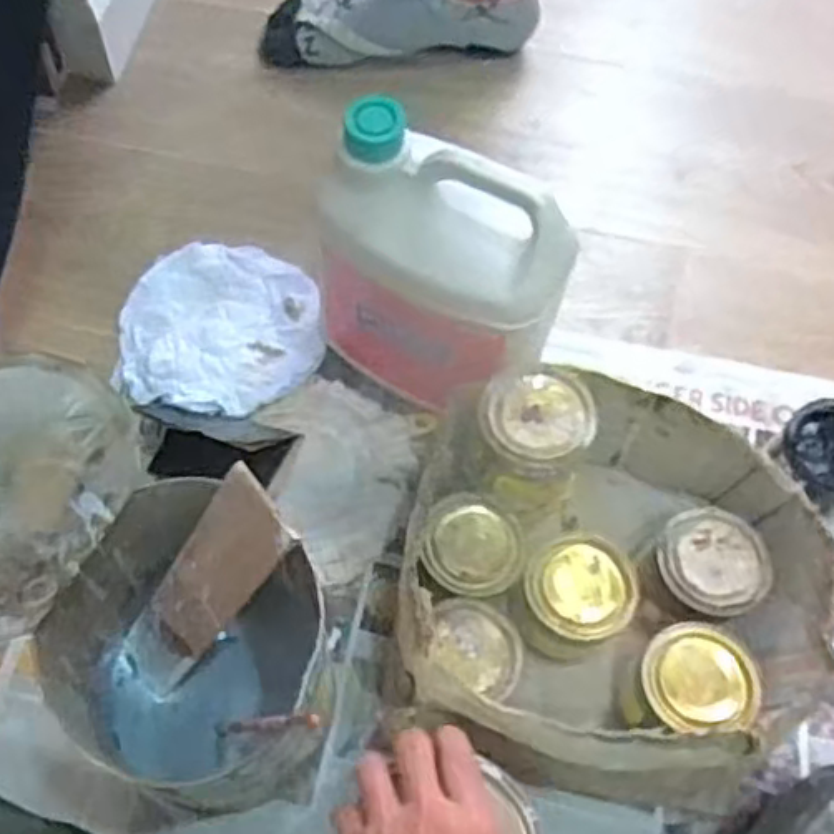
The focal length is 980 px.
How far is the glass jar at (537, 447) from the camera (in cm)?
65.1
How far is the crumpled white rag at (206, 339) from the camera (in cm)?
83.6
